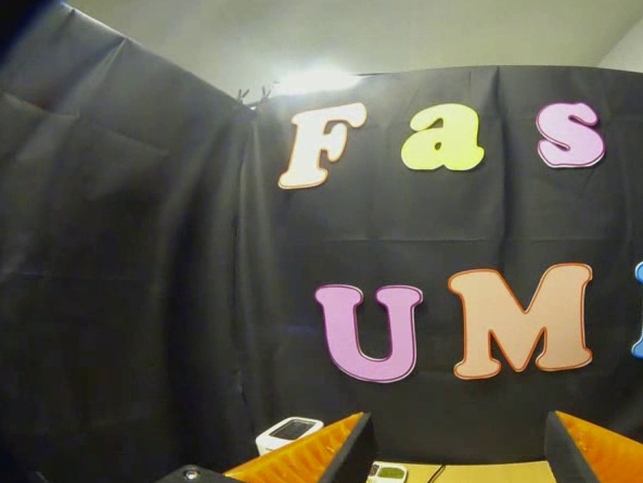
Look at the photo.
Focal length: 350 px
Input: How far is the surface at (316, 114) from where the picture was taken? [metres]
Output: The camera is 1.061 m from the surface at (316, 114).
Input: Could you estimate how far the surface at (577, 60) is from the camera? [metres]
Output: Looks like 1.423 m.
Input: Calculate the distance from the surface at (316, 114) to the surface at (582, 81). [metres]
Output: Roughly 0.819 m in a straight line.
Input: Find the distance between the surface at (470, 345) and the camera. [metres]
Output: I'd estimate 0.754 m.
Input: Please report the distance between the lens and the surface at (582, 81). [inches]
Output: Its depth is about 26.5 in.
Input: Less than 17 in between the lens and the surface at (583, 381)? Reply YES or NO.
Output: NO
